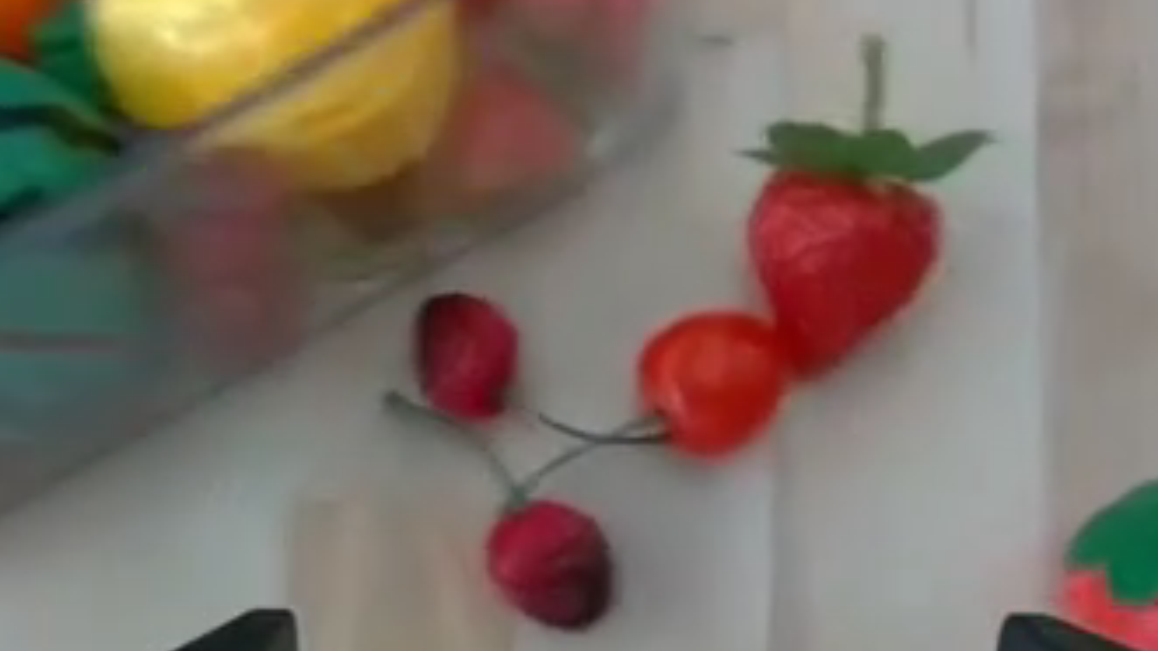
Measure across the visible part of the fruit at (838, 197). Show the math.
Physical size ≈ 3.5 cm
Edge pixels: (769, 129), (923, 282)
Size in pixels = √((923 − 769)² + (282 − 129)²) = 217 px
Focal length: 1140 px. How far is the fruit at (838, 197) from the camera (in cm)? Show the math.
Distance from the camera = focal length × physical size / size in pixels = 1140 × 3.5 / 217 = 18.4 cm
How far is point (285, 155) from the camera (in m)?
0.183
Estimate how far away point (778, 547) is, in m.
0.197
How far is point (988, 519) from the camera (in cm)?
19.4
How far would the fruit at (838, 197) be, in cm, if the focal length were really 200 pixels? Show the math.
Distance from the camera = focal length × physical size / size in pixels = 200 × 3.5 / 217 = 3.2 cm
